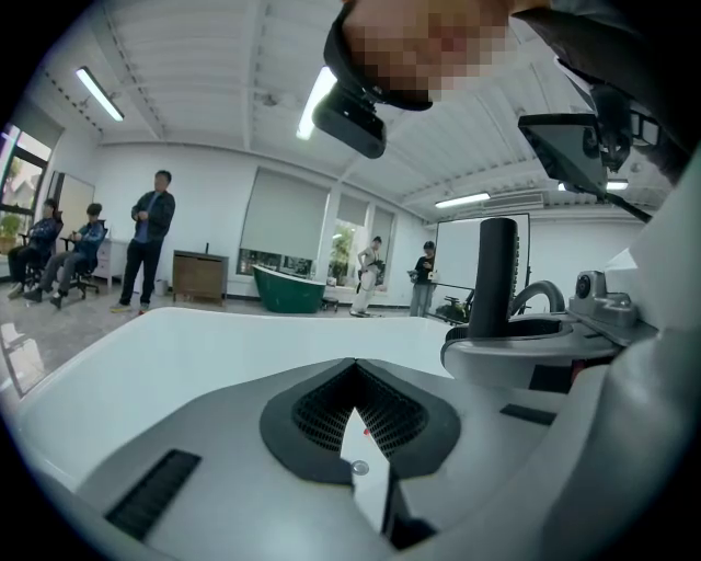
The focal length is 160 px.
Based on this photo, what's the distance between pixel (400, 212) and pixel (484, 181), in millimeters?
Approximately 2229 millimeters.
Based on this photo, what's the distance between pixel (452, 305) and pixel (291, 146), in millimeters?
Approximately 3655 millimeters.
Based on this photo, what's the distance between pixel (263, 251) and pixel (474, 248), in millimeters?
Approximately 3236 millimeters.
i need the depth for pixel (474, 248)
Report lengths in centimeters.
The camera is 163.7 centimeters from pixel (474, 248).
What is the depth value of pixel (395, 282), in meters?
Close to 4.270 meters.
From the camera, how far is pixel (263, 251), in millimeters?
Depth: 2786 millimeters.
